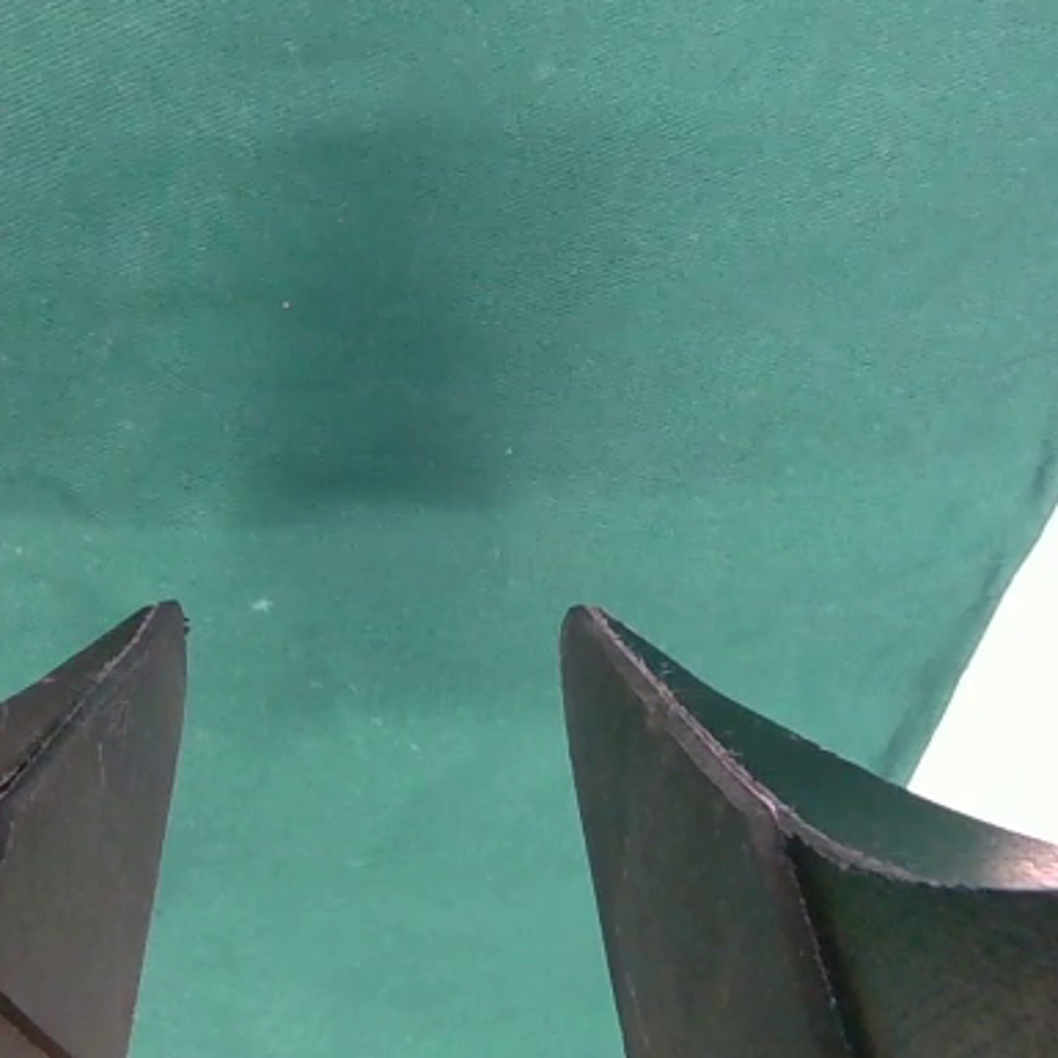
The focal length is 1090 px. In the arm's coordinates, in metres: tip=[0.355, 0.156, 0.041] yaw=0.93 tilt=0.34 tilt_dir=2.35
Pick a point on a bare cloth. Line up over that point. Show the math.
Bare cloth: pixel (391, 240)
Spot straight below the gripper: (364, 523)
Error right in the image ~ 0.004 m
Error up in the image ~ 0.047 m
Image right, in the arm's axes = (cos(yaw), sin(yaw)) = (cos(0.93), sin(0.93)) = (0.598, 0.802)
Image up, in the arm's axes = (-sin(yaw), cos(yaw)) = (-0.802, 0.598)
Move = error right * image right + error up * image up = 0.004 * (0.598, 0.802) + 0.047 * (-0.802, 0.598) = (-0.035, 0.031) m
Goal = tip + move = (0.355, 0.156) + (-0.035, 0.031) = (0.320, 0.187) m
Distance to move = sqrt((-0.035)**2 + 0.031**2) = 0.047 m
Lined up before the move (within 0.02 m)? 0.047 >= 0.02, so no
